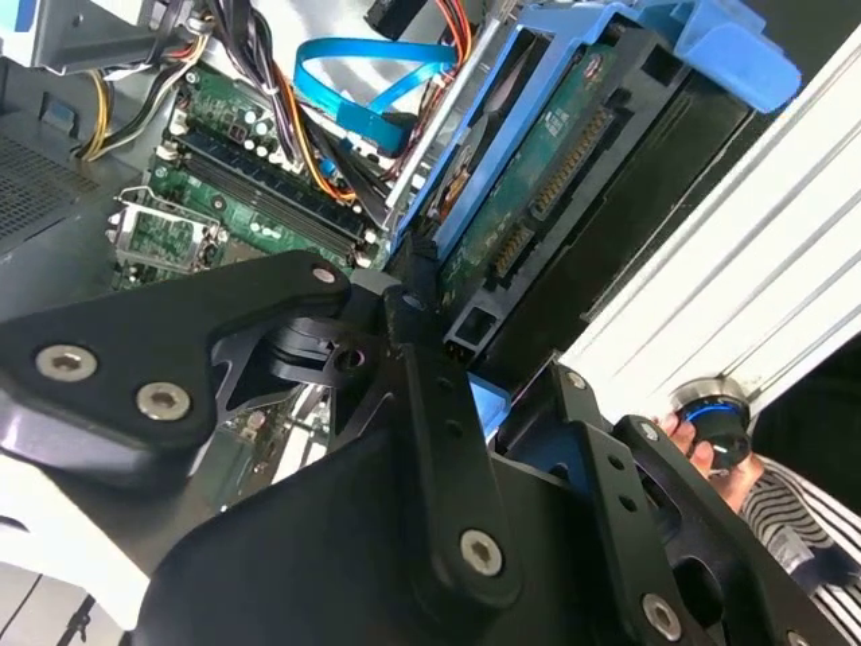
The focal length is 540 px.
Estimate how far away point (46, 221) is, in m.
0.300
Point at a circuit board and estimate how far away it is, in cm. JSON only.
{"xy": [530, 182], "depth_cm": 11.3}
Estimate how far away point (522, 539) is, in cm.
7.5
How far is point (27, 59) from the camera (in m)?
0.206
